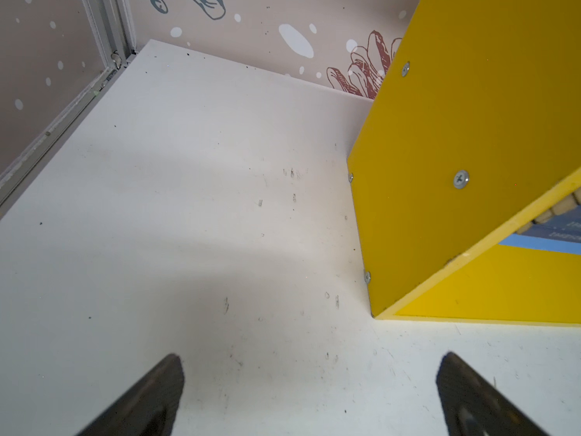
How far from the camera would you say the point at (505, 224) is?
0.121 meters

What's the camera's distance to the point at (35, 186)?
0.254 meters

From this vantage point, how far off is the point at (210, 5)?
0.398 meters

Is the point at (532, 261) in excess of 0.21 meters from the lens? Answer yes or no.
yes

Is it the point at (242, 169) or the point at (33, 333) that's closer to the camera?
the point at (33, 333)

How far from the camera would you say the point at (81, 21) is?
0.374 meters

